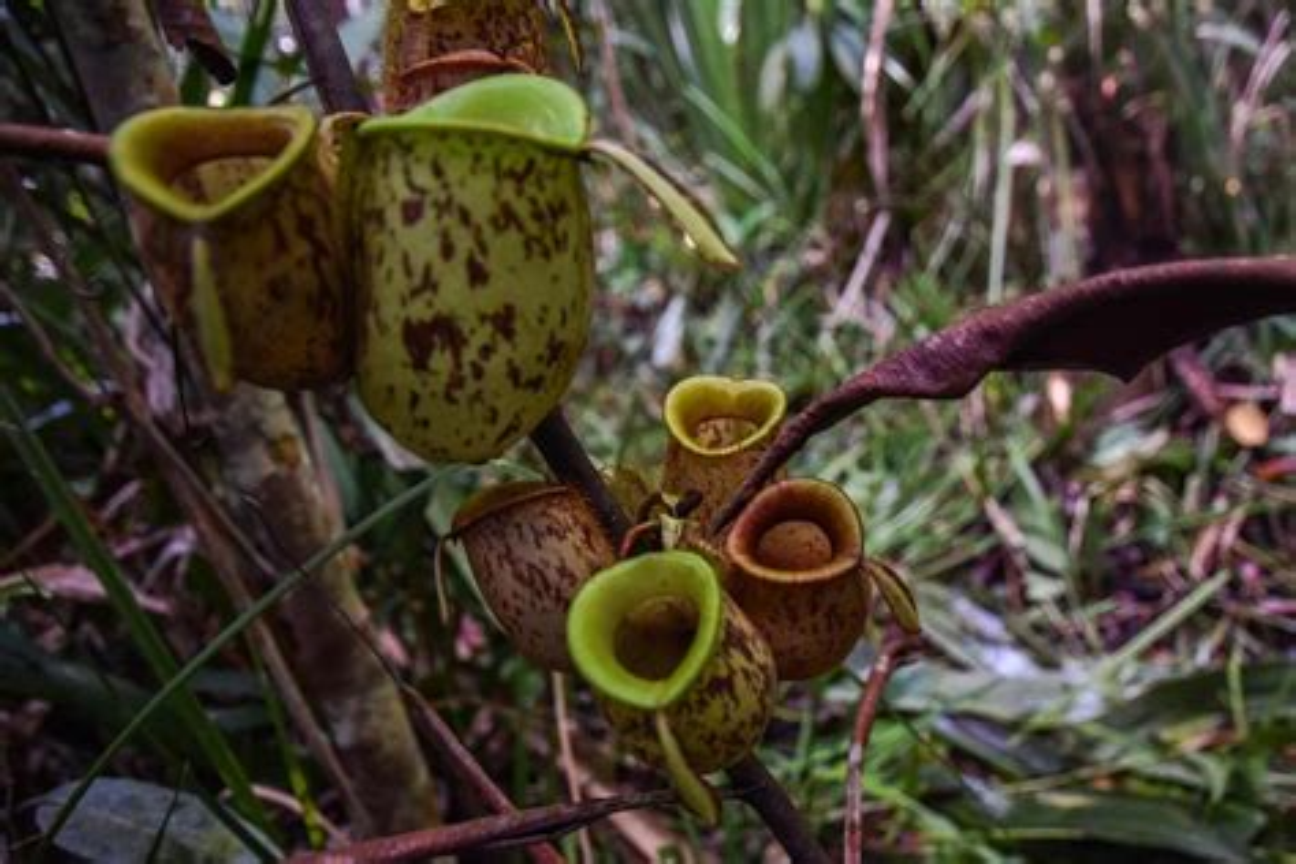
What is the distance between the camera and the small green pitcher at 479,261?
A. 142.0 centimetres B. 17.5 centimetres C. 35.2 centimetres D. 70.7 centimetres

C

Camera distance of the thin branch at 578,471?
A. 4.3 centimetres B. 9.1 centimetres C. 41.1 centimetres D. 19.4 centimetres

C

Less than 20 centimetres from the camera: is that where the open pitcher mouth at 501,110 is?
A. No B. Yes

A

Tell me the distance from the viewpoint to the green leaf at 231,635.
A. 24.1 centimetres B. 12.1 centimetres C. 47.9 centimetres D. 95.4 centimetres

C

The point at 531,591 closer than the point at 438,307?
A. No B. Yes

A

